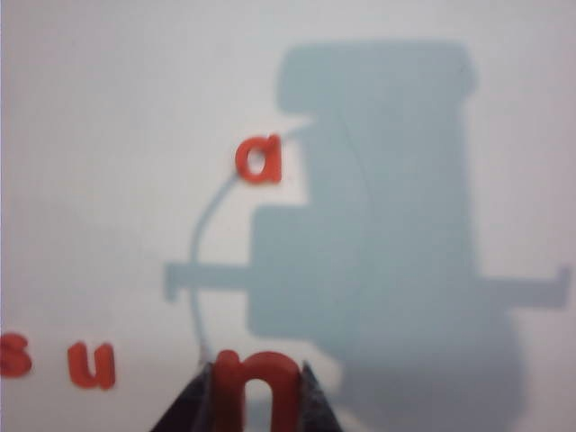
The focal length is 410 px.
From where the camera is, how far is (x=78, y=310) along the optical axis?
0.213 metres

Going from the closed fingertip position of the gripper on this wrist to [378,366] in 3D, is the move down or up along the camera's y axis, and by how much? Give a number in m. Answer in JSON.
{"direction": "down", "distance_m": 0.036}

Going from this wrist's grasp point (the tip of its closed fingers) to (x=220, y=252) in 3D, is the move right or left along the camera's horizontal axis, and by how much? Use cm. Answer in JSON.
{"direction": "left", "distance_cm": 2.7}

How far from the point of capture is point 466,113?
179 mm

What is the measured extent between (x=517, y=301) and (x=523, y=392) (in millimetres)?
44

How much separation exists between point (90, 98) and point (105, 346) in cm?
12.5

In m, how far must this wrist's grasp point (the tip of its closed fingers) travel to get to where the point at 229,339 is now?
0.114

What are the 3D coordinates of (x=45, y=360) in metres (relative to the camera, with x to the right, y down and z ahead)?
(-0.132, 0.078, 0.219)

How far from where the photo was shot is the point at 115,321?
21.1 cm

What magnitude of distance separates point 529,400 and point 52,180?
0.829 feet

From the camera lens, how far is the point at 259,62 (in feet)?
0.617

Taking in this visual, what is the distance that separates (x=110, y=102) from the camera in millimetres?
199

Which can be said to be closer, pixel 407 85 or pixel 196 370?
pixel 407 85

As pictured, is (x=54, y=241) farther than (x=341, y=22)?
Yes

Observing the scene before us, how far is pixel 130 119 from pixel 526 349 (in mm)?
214

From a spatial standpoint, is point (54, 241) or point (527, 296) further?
point (54, 241)

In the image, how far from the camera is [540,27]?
172 mm

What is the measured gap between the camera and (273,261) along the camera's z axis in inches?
7.77

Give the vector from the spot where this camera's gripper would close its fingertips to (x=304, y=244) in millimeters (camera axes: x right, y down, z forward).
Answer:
(14, -23, 99)

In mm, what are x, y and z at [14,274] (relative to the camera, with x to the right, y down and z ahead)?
(-146, 32, 216)

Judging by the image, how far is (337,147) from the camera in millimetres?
188

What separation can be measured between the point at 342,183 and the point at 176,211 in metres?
0.082

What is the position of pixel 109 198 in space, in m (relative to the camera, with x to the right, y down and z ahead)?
(-0.091, -0.008, 0.204)

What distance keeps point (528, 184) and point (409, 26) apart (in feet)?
0.282

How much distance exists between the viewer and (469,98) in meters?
0.179
